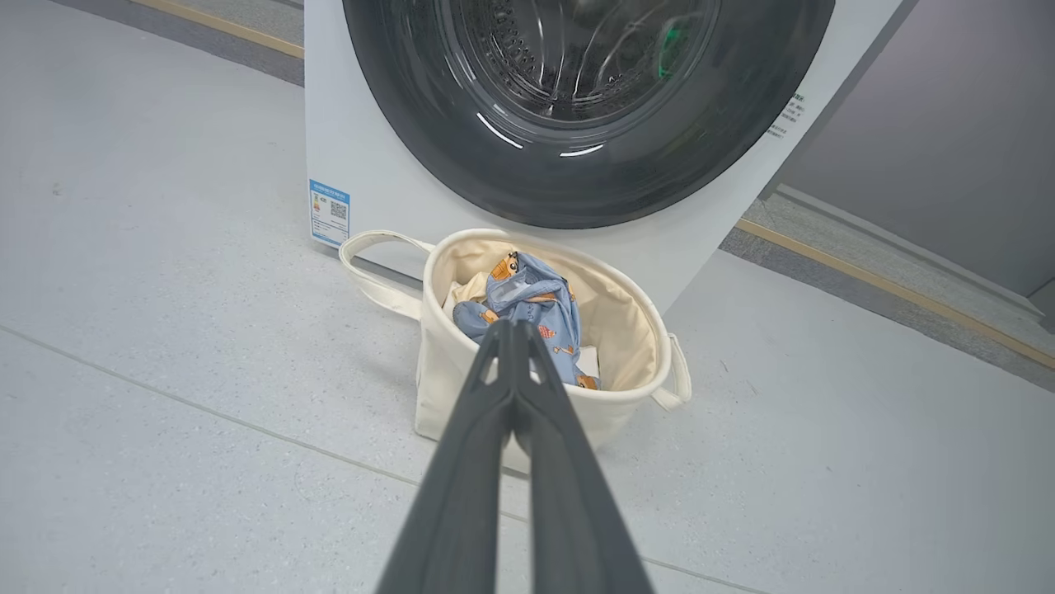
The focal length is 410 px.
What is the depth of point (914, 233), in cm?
143.5
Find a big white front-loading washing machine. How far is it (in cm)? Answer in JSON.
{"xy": [580, 122], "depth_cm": 50.7}
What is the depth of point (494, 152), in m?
0.514
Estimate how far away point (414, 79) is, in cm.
47.5
